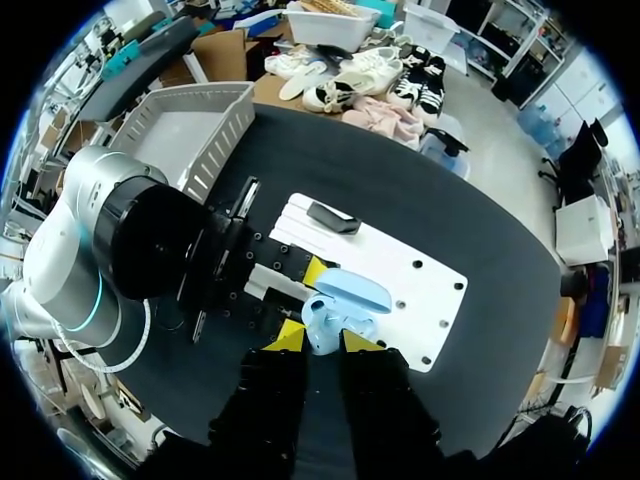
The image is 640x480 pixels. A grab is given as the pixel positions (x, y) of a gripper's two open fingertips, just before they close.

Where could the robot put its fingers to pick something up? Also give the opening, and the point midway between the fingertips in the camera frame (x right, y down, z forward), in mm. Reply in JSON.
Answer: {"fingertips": [[325, 237], [339, 209]], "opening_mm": 42, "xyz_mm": [10, -37, 276]}

